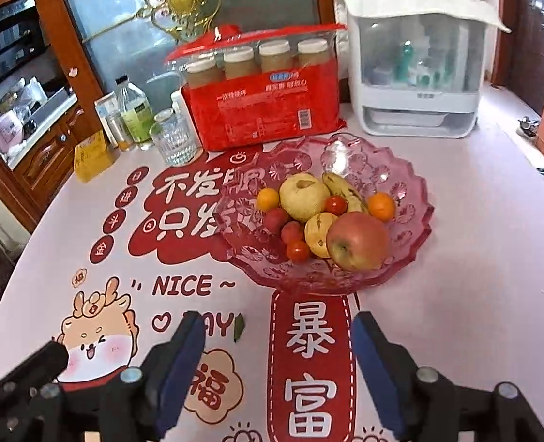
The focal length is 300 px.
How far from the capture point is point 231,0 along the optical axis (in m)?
0.514

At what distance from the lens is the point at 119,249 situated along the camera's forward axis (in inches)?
18.16

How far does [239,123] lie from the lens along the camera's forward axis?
53.5 centimetres

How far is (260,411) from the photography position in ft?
0.861

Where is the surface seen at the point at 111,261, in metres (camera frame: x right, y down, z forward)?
(-0.272, 0.065, 0.445)

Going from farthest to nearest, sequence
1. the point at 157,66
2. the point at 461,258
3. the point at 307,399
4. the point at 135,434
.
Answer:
the point at 157,66, the point at 461,258, the point at 307,399, the point at 135,434

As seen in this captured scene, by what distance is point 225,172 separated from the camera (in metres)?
0.540

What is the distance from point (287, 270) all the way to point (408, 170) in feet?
0.687

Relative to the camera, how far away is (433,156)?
18.74 inches

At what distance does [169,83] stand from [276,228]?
51.7 centimetres

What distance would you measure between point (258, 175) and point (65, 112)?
1.634 metres

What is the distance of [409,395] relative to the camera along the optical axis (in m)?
0.067

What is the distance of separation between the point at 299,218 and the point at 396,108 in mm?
279

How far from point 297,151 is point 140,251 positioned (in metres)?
0.299

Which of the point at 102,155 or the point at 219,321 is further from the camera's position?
the point at 102,155

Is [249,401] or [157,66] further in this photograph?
[157,66]

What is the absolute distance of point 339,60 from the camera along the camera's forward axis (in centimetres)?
52.2

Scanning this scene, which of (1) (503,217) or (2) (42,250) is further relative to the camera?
(2) (42,250)

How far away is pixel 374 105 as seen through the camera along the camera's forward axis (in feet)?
1.560

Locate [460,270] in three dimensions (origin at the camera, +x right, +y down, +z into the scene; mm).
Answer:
(244, 61, 322)

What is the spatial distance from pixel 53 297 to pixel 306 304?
1.465 ft

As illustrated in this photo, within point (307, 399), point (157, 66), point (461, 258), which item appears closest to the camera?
point (307, 399)

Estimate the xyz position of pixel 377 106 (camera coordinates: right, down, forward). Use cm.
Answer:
(18.4, -20.4, 47.3)
